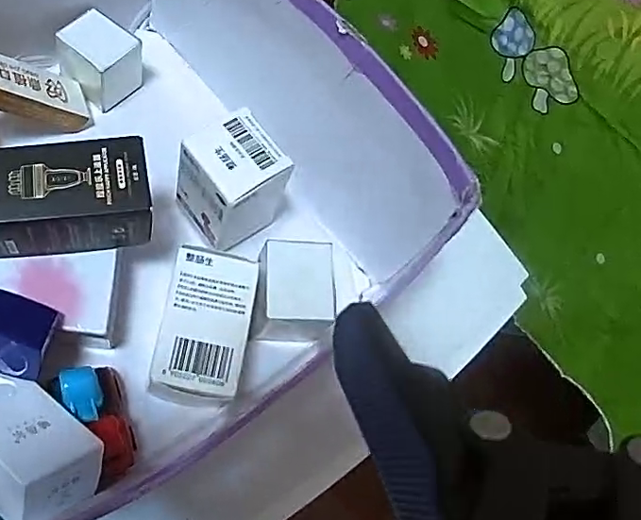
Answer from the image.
The segment joining point (227,72) and the green cartoon-print cover @ (620,130) has a length of 31.9 centimeters.
In camera coordinates, the green cartoon-print cover @ (620,130) has a depth of 42.4 centimeters.
From the lens, the blue toy car @ (91,392) is about 22.8 centimeters away.
The estimated depth of the open purple box @ (243,7) from the camera is 29.4 centimeters.
Subtracting the depth of point (360,310) from that of the black carton @ (55,194) gives 10.9 centimeters.
The camera is separated from the blue box @ (8,327) by 21.6 centimeters.
Looking through the camera, the white carton @ (22,456) is about 18.7 centimeters away.
Point (227,72) has a depth from the camera of 33.8 centimeters.
